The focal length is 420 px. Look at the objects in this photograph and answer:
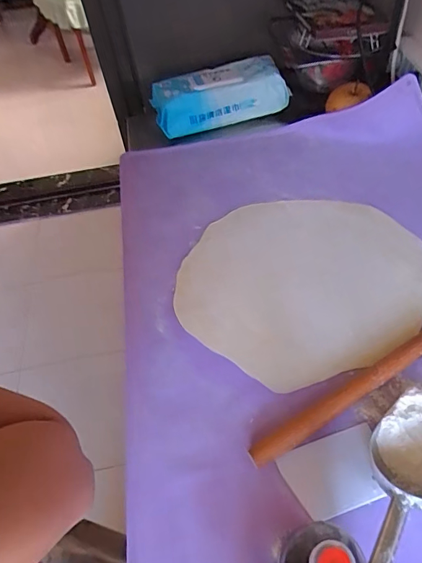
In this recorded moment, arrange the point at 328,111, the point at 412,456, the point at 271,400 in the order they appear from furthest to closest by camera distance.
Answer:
the point at 328,111 → the point at 271,400 → the point at 412,456

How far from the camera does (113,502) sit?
1167 mm

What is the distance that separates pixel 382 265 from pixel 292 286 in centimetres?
14.3

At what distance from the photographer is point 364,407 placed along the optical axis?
498 mm

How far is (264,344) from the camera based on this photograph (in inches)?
22.24

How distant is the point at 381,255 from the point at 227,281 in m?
0.24

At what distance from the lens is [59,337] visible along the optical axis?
1620 mm

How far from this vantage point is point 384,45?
0.83 metres

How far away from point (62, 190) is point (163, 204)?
1.19 metres

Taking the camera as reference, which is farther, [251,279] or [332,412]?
[251,279]

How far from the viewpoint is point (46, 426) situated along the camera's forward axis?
0.836ft

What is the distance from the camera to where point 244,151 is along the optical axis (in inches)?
31.46

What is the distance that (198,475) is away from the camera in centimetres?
47.8

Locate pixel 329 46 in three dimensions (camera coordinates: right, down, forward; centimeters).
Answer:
(21.3, -41.9, 76.2)

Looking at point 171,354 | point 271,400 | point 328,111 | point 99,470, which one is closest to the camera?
point 271,400

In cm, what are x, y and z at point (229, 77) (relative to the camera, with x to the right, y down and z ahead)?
(3.7, -38.8, 81.9)

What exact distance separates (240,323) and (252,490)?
21.7cm

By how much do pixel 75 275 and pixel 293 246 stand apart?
1260 mm

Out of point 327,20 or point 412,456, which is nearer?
point 412,456

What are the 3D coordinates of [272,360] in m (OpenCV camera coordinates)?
(0.083, 0.106, 0.550)

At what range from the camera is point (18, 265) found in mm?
1697

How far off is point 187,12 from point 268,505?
2.315 feet

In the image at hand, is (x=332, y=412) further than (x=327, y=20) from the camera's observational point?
No
